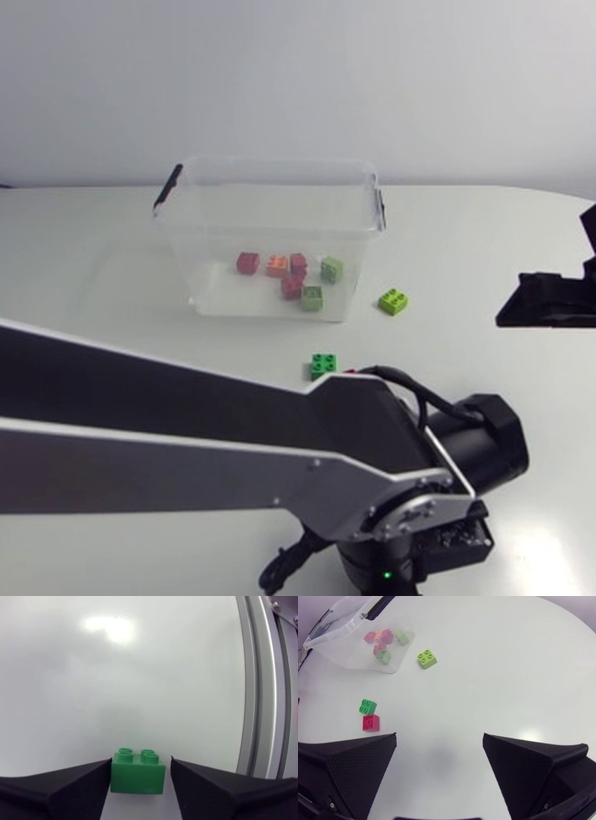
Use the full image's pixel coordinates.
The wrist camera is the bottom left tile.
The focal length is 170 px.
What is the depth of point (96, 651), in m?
0.124
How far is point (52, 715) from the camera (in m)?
0.120
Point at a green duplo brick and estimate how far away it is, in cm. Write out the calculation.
Position in the image: (137, 773)
Opposite edges: (111, 770), (164, 773)
Size in pixels = sqrt((164 - 111)^2 + (773 - 770)^2) = 53 px
Physical size: about 3.0 cm
Distance from the camera = focal length * physical size / size in pixels = 170 * 3.0 / 53 = 9.6 cm
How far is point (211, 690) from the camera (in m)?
0.132
